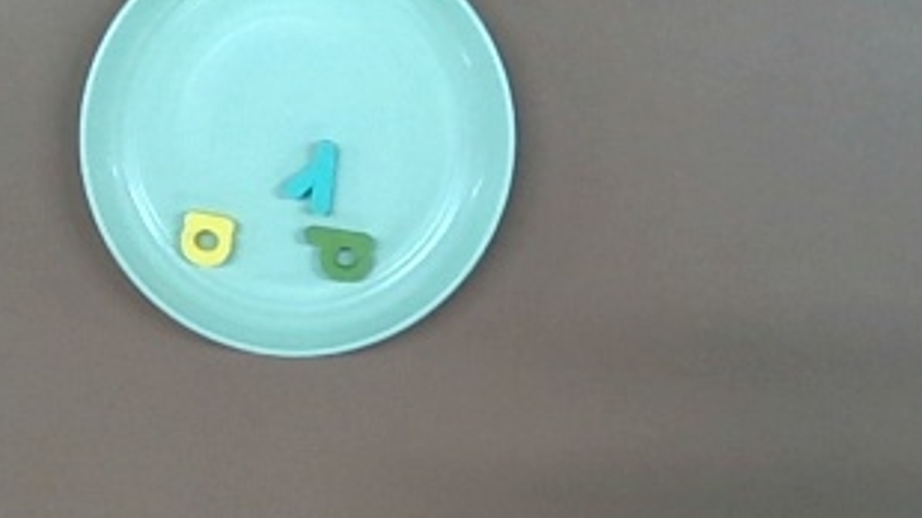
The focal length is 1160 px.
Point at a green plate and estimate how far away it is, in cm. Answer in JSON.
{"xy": [295, 4], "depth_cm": 53.2}
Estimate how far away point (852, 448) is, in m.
0.573
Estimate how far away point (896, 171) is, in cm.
54.7
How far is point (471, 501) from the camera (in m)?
0.583
